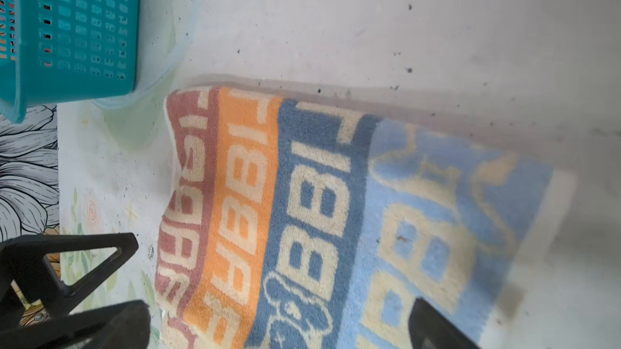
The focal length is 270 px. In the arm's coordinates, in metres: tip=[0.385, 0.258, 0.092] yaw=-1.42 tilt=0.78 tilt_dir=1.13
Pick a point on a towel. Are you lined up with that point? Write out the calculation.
Towel: at (317, 240)
Spot straight below the gripper: (355, 252)
Error right in the image ≈ -0.023 m
Error up in the image ≈ 0.002 m
Image right, in the arm's axes = (cos(yaw), sin(yaw)) = (cos(-1.42), sin(-1.42)) = (0.150, -0.989)
Image up, in the arm's axes = (-sin(yaw), cos(yaw)) = (0.989, 0.150)
Move = error right × image right + error up × image up = -0.023 × (0.150, -0.989) + 0.002 × (0.989, 0.150) = (-0.001, 0.023) m
New position = tip + move = (0.385, 0.258) + (-0.001, 0.023) = (0.384, 0.281) m
Length of the move = √((-0.001)² + 0.023²) = 0.023 m
Lined up (within 0.02 m)? 0.023 ≥ 0.02, so no
